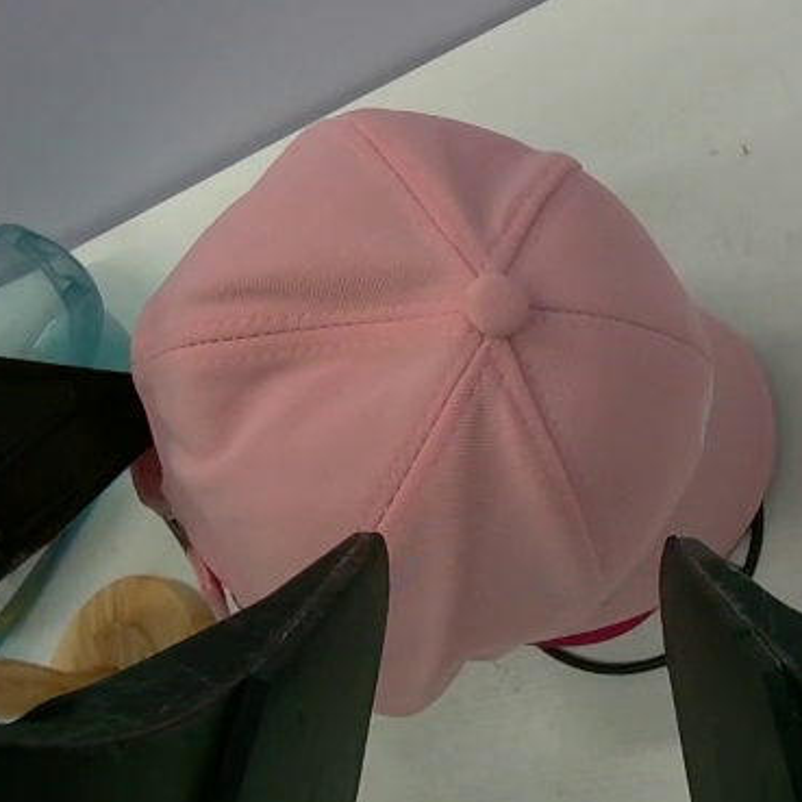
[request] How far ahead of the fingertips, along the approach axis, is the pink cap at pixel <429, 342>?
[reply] about 6.3 cm
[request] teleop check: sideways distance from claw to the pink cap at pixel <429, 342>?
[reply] left: 1.9 cm
